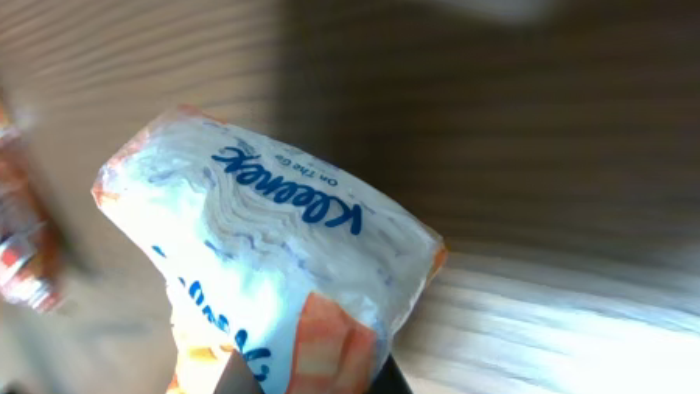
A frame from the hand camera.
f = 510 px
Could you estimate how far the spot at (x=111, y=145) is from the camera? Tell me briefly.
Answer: About 160 mm.
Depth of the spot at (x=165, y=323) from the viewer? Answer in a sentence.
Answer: Its depth is about 200 mm.
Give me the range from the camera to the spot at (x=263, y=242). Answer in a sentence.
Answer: The camera is 69 mm from the spot at (x=263, y=242).
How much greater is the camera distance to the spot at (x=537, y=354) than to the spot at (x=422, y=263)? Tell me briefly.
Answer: 29 mm.
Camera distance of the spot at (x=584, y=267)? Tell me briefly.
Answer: Depth: 87 mm.
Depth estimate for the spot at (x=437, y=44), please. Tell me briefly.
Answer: Looks like 83 mm.
